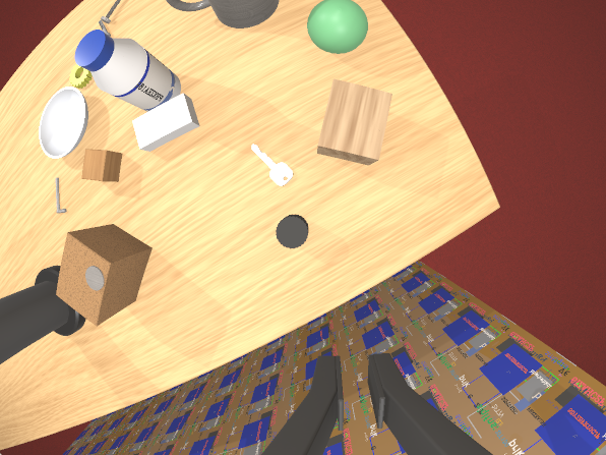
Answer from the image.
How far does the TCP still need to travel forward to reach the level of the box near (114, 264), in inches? Still 4.0 inches.
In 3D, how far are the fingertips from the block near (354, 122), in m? About 0.187 metres.
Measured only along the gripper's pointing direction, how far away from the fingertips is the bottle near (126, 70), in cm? 7.9 centimetres.
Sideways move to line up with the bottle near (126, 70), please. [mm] Approximately 164 millimetres to the left.
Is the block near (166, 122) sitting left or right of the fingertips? I'd say left.
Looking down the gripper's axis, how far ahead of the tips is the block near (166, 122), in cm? Close to 15.2 centimetres.
